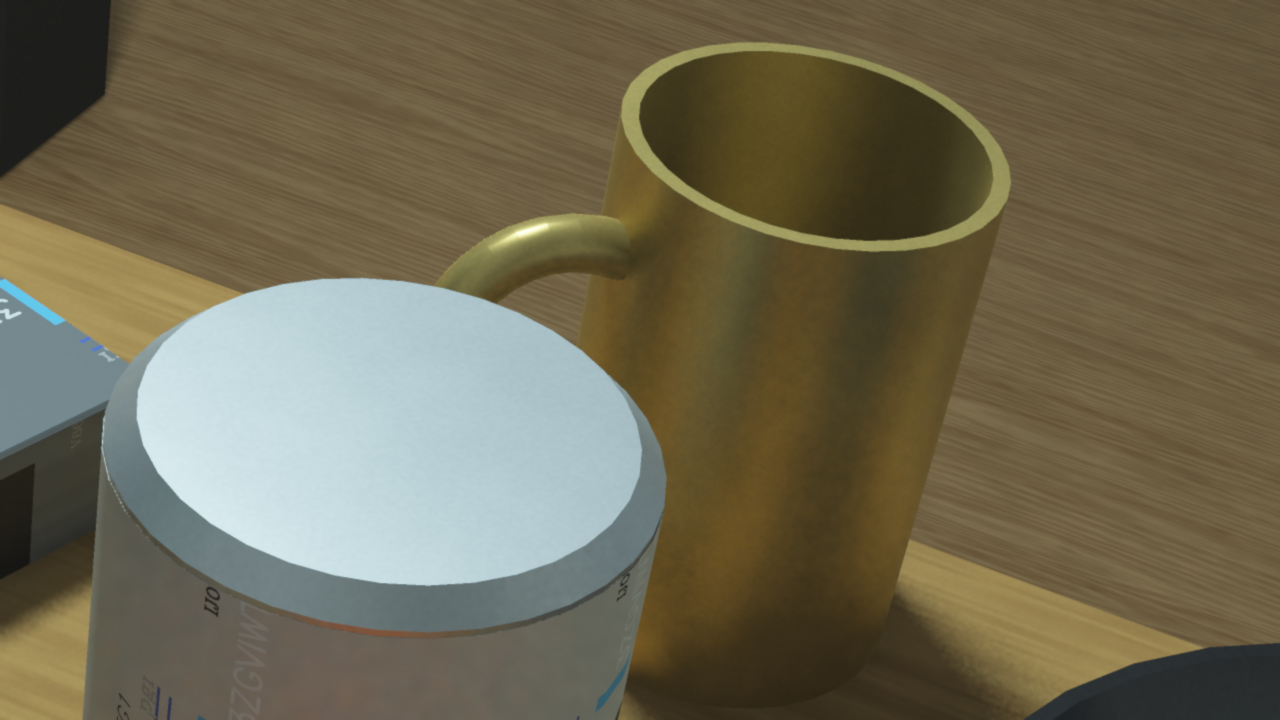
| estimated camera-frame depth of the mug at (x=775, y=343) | 442 mm |
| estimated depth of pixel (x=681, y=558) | 470 mm |
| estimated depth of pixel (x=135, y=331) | 550 mm |
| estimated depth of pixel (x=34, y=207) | 2093 mm |
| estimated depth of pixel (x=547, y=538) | 341 mm |
